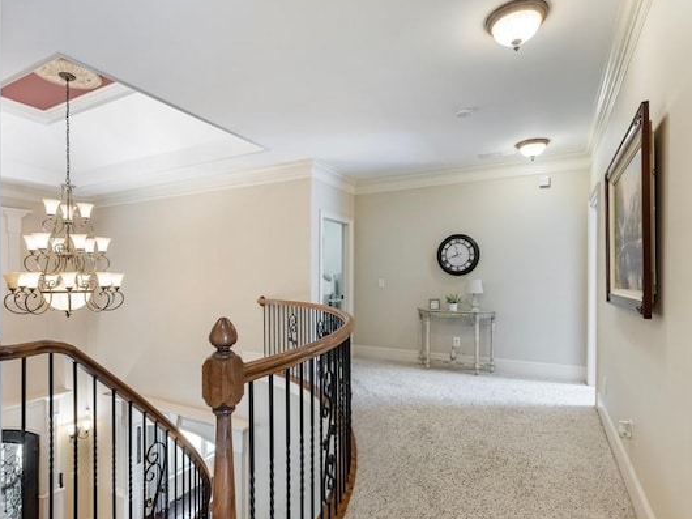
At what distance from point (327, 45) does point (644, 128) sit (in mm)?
1698

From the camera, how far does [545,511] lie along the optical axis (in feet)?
6.47

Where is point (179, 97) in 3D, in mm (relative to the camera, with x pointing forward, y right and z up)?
(3109, -1277, 1233)

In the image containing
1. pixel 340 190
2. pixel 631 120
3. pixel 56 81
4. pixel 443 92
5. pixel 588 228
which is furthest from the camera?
pixel 340 190

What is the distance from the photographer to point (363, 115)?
3.48 metres

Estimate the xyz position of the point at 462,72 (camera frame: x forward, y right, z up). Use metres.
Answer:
(2.78, 0.78, 1.25)

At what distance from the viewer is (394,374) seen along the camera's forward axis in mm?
4596

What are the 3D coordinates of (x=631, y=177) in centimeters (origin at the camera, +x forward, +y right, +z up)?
(208, 143, 41)

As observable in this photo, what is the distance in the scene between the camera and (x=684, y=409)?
4.60 ft

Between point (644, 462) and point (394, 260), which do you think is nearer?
point (644, 462)

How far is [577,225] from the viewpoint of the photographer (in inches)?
179

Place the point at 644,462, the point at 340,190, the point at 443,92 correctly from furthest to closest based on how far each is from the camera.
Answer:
the point at 340,190, the point at 443,92, the point at 644,462

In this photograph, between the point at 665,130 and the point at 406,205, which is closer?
the point at 665,130

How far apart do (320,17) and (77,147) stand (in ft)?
14.9

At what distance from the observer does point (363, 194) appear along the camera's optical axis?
574 cm

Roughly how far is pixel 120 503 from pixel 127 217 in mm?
4246

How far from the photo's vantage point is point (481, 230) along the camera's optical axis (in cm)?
501

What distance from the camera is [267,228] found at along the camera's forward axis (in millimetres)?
5001

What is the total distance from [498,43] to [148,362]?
5.88 meters

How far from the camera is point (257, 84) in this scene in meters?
2.94

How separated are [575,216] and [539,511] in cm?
348

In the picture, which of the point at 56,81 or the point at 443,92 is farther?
the point at 56,81

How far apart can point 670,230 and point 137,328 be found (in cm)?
639
